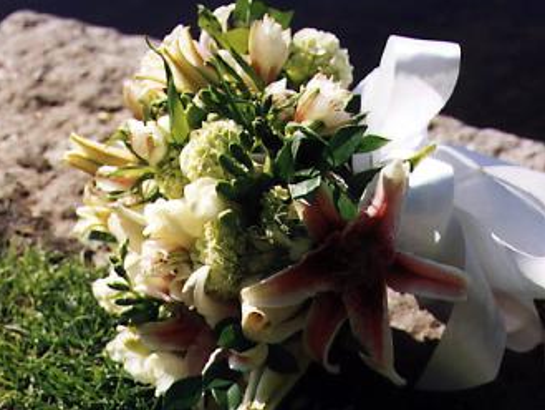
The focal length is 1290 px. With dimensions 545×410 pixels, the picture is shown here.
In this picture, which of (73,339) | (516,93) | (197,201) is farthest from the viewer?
(516,93)

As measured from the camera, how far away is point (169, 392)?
7.59 ft

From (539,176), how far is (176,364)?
0.90 meters

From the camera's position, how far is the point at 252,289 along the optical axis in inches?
85.0

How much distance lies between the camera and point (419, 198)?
2298mm

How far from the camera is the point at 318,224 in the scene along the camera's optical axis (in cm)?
221

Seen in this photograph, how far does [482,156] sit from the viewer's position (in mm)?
2691

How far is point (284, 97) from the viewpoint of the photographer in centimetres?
232

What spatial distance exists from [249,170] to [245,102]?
0.14 m

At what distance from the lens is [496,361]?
2365 millimetres

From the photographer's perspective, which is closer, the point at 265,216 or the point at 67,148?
the point at 265,216

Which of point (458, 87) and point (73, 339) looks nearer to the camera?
point (73, 339)

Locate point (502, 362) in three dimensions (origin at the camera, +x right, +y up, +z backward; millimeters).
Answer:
(465, -318, -2604)

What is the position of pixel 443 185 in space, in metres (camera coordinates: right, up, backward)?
(0.30, 0.04, -2.31)

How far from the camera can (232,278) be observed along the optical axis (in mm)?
2218

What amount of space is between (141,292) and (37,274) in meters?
0.58

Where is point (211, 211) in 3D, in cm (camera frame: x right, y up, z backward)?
(-10, -1, -219)

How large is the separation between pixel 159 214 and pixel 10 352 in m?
0.64

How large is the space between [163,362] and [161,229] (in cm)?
28

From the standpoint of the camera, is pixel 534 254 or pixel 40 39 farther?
pixel 40 39

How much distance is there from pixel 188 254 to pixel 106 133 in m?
1.14

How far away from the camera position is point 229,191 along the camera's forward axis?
2185 mm

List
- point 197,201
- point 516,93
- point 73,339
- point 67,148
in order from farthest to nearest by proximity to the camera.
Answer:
1. point 516,93
2. point 67,148
3. point 73,339
4. point 197,201
